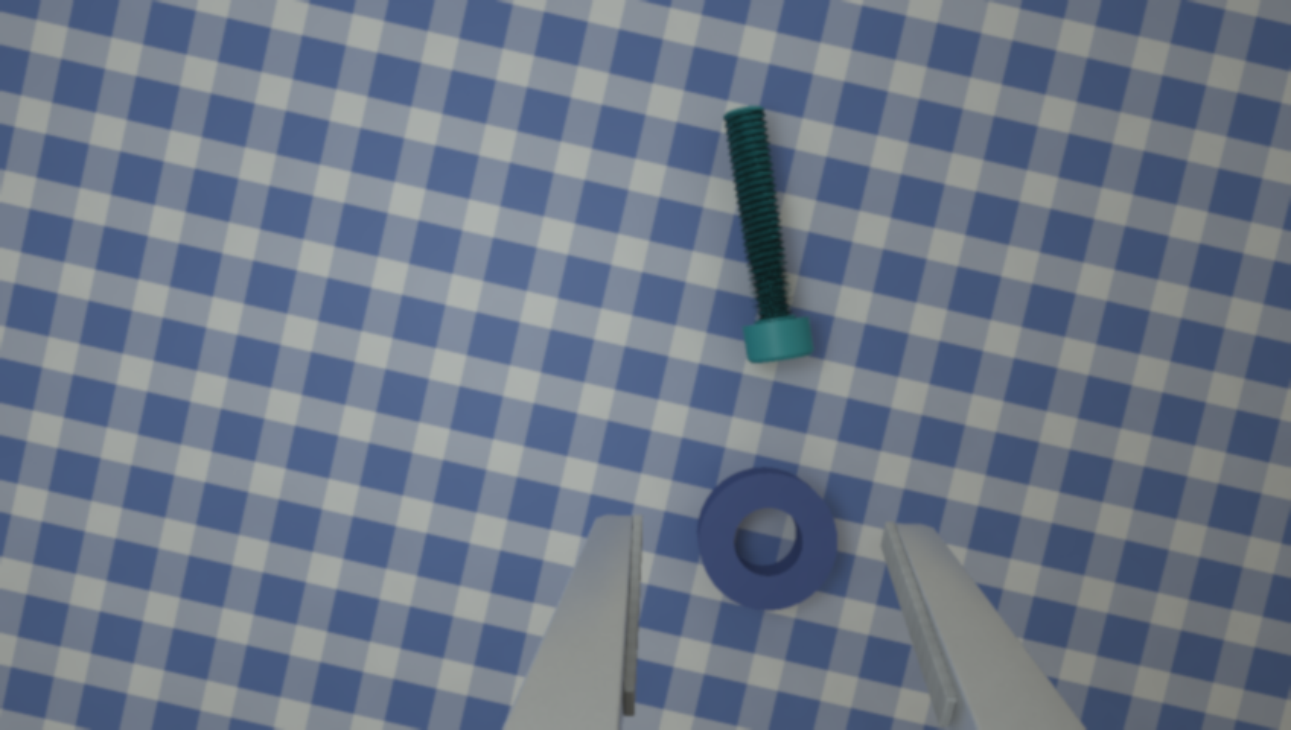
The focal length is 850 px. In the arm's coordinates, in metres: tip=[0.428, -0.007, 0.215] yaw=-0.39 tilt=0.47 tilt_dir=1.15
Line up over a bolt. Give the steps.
Bolt: pixel (763, 242)
Spot straight below the gripper: (684, 400)
Gap right in the image ≈ 0.034 m
Gap up in the image ≈ 0.075 m
Image right, in the arm's axes = (cos(yaw), sin(yaw)) = (cos(-0.39), sin(-0.39)) = (0.925, -0.380)
Image up, in the arm's axes = (-sin(yaw), cos(yaw)) = (0.380, 0.925)
Move = gap right × image right + gap up × image up = 0.034 × (0.925, -0.380) + 0.075 × (0.380, 0.925) = (0.060, 0.056) m
Target = tip + move = (0.428, -0.007) + (0.060, 0.056) = (0.488, 0.049) m
Distance to move = √(0.060² + 0.056²) = 0.082 m
Lined up already (within 0.02 m)? 0.082 ≥ 0.02, so no
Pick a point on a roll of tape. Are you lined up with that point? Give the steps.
Roll of tape: pixel (789, 571)
Spot straight below the gripper: (684, 400)
Gap right in the image ≈ 0.050 m
Gap up in the image ≈ -0.077 m
Image right, in the arm's axes = (cos(yaw), sin(yaw)) = (cos(-0.39), sin(-0.39)) = (0.925, -0.380)
Image up, in the arm's axes = (-sin(yaw), cos(yaw)) = (0.380, 0.925)
Move = gap right × image right + gap up × image up = 0.050 × (0.925, -0.380) + (-0.077) × (0.380, 0.925) = (0.017, -0.090) m
Target = tip + move = (0.428, -0.007) + (0.017, -0.090) = (0.445, -0.097) m
Distance to move = √(0.017² + (-0.090)²) = 0.092 m
Lined up (within 0.02 m)? 0.092 ≥ 0.02, so no
